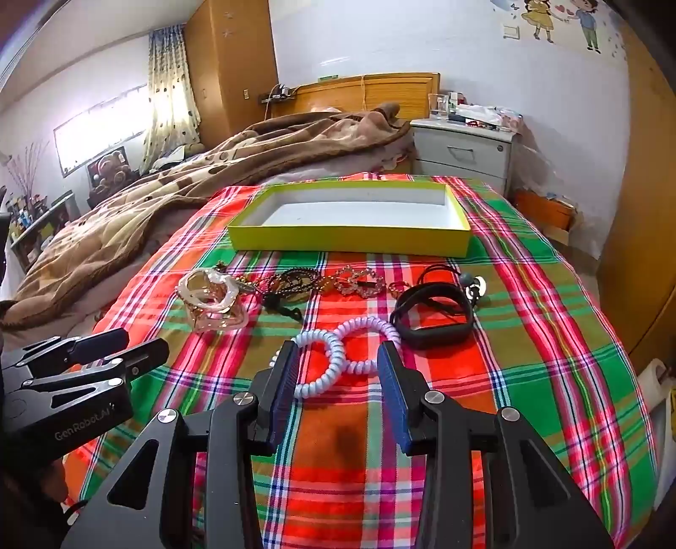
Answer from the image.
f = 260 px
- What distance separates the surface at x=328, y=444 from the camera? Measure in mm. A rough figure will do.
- 130 mm.
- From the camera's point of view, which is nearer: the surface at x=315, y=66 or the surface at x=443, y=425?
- The surface at x=443, y=425.
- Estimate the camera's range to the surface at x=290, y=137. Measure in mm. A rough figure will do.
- 1077 mm.
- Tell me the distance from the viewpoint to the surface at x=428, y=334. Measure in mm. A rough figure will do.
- 172 mm.
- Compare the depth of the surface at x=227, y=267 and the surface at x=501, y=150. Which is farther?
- The surface at x=501, y=150.
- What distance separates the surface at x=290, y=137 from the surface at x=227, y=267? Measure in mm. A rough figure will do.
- 1042 mm.
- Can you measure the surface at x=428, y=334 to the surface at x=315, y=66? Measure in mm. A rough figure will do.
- 2120 mm.
